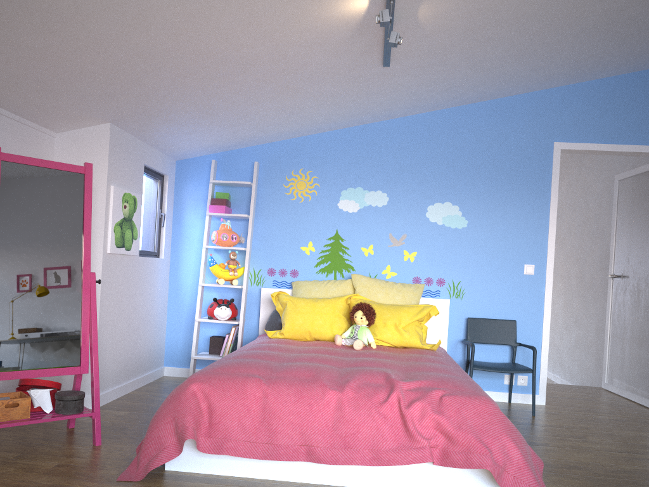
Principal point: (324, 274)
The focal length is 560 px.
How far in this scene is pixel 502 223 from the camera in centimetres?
458

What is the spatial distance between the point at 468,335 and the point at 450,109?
6.07 ft

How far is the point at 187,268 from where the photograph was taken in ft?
15.7

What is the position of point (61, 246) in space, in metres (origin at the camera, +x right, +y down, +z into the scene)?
(-1.38, -0.15, 2.95)

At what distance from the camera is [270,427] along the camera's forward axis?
253 centimetres

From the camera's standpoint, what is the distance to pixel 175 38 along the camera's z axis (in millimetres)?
2638

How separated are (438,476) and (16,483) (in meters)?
1.81

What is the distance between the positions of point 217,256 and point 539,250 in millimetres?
2660

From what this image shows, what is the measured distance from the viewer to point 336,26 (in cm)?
280

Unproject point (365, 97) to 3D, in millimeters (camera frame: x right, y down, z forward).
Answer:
(289, -1253, 3973)

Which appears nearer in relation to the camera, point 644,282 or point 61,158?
point 61,158

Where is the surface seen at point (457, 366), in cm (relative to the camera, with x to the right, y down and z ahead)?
(83, 57, 350)

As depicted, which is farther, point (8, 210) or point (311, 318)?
point (311, 318)

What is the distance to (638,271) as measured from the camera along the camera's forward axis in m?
4.95

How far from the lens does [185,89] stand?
3.26 metres

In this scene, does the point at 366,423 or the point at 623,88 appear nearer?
the point at 366,423

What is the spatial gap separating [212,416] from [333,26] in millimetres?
1971

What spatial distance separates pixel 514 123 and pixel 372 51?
6.21 feet

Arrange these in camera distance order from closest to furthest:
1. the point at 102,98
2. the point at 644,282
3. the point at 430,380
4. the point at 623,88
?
the point at 430,380
the point at 102,98
the point at 623,88
the point at 644,282

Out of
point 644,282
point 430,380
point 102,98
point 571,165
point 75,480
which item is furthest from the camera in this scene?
point 571,165

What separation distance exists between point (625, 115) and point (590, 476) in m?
3.01

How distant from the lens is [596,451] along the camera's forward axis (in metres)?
3.32

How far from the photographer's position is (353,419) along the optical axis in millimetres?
2512
